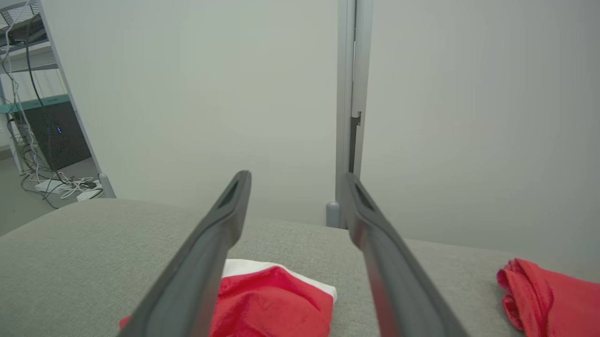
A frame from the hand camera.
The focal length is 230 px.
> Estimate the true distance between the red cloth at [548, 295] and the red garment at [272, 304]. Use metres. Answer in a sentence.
A string stretched from the red cloth at [548, 295] to the red garment at [272, 304] would measure 0.264 metres.
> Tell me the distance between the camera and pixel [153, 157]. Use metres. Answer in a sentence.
The distance from the camera to pixel [153, 157] is 0.784 metres.
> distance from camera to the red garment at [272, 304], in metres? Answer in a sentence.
The distance from the camera to the red garment at [272, 304] comes out to 0.185 metres.
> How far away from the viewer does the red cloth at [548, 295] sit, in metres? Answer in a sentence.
The distance from the camera to the red cloth at [548, 295] is 0.203 metres.
